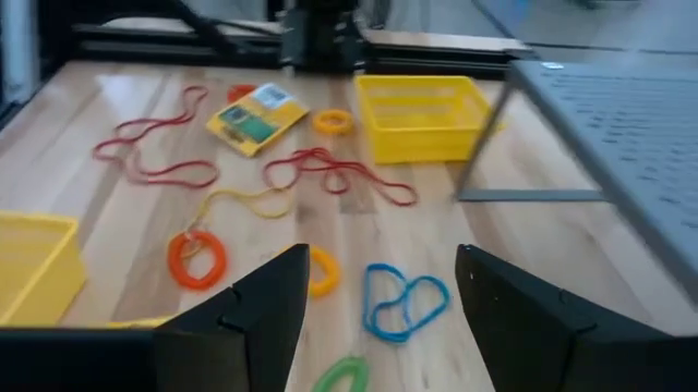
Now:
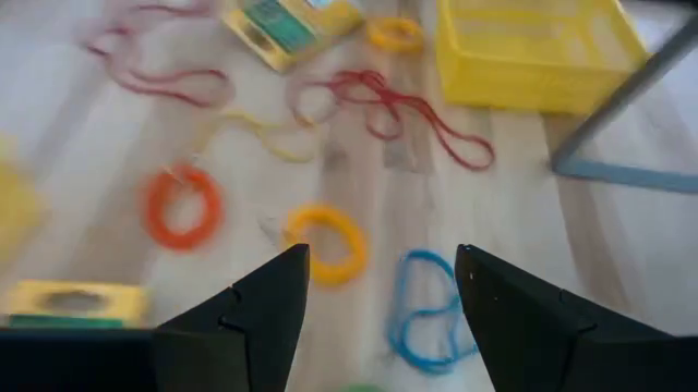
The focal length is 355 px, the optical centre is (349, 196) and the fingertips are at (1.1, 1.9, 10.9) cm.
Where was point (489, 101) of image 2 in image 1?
[405, 159]
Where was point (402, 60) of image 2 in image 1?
[341, 138]
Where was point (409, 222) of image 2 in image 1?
[366, 247]
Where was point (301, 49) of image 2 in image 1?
[264, 138]
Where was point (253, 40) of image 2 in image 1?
[228, 136]
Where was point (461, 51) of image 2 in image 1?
[380, 128]
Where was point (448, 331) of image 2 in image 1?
[403, 313]
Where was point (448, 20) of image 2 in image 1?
[368, 107]
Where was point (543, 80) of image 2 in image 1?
[439, 140]
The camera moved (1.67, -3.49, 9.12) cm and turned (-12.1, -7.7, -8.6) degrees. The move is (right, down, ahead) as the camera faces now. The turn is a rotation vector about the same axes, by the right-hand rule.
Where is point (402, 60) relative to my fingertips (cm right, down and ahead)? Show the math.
In image 1: (341, 138)
Lens distortion: small
With the camera's turn undone = (341, 138) rotated by (12.1, 7.7, 8.6) degrees = (405, 60)
Parallax in x = 405 - 402 = 3 px, too small to triangulate
Estimated depth: about 31.9 cm
Right of the camera = (x - centre x) * depth / focal length = (402 - 349) * 31.9 / 355 = 4.8 cm
Down from the camera = (y - centre y) * depth / focal length = (60 - 196) * 31.9 / 355 = -12.2 cm
Offset = (right, down, depth) - fingertips = (4.8, -12.2, 31.9) - (1.1, 1.9, 10.9) = (3.7, -14.1, 21.0) cm
Between the fingers? no
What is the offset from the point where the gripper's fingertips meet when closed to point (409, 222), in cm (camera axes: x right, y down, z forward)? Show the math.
In image 1: (366, 247)
Lens distortion: small
With the camera's turn undone = (366, 247) rotated by (12.1, 7.7, 8.6) degrees = (412, 178)
Parallax in y = 178 - 222 = -44 px
Pixels from centre = 178 - 196 = -18 px
Depth = (focal length * move down - pixels from centre * move ahead) / parallax = (355 * (-3.49) - (-18) * 9.12) / (-44) = (-1238.95 - (-164.16)) / (-44) = -1074.79 / (-44) = 24.4 cm
Right of the camera = (x - centre x) * depth / focal length = (409 - 349) * 24.4 / 355 = 4.1 cm
Down from the camera = (y - centre y) * depth / focal length = (222 - 196) * 24.4 / 355 = 1.8 cm
Offset = (right, down, depth) - fingertips = (4.1, 1.8, 24.4) - (1.1, 1.9, 10.9) = (3.0, -0.1, 13.5) cm
Between the fingers? no
